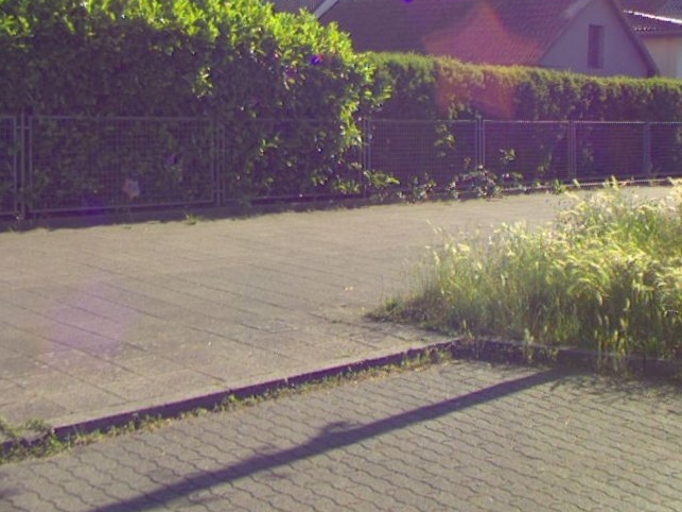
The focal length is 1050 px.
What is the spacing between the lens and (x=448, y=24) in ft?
92.2

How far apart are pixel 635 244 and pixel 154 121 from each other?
525cm

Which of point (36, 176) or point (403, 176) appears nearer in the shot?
point (36, 176)

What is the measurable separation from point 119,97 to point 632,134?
1094 centimetres

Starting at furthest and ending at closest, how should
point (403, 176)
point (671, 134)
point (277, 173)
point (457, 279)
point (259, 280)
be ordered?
point (671, 134) → point (403, 176) → point (277, 173) → point (259, 280) → point (457, 279)

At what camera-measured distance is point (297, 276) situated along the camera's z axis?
8.02 meters

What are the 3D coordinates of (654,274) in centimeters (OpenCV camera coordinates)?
(197, 9, 708)

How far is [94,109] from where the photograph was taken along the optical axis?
10480 mm

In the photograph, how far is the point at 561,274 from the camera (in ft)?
23.4

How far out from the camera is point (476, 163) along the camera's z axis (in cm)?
1547

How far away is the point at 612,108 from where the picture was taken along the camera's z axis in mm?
18315

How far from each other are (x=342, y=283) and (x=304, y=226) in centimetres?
292

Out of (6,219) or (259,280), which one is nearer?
(259,280)

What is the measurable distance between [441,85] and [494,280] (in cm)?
785

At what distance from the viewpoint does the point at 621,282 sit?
280 inches

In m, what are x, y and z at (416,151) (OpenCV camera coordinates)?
(1.00, -1.38, 14.54)

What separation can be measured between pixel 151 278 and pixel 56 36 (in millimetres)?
3429

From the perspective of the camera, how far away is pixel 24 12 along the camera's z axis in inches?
381

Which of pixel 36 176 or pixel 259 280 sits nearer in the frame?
pixel 259 280

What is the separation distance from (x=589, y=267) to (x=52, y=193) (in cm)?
535

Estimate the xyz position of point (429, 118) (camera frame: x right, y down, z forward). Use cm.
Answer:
(117, -179, 1433)

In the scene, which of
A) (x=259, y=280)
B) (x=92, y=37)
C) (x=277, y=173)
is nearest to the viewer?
(x=259, y=280)

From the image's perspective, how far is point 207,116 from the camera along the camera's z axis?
11.4m
